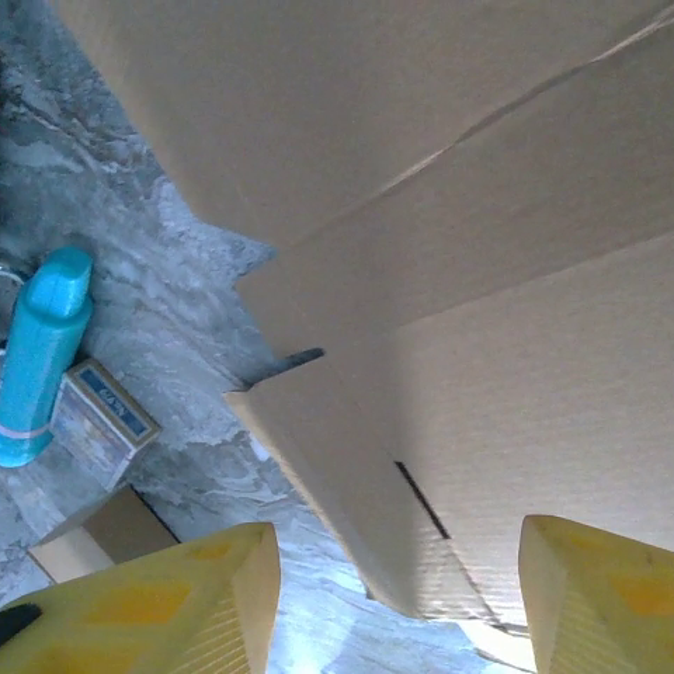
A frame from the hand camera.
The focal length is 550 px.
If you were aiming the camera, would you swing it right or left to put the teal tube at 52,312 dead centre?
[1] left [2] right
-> 1
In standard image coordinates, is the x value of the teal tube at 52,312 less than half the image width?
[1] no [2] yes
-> 2
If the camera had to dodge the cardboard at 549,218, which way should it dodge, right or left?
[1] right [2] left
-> 2
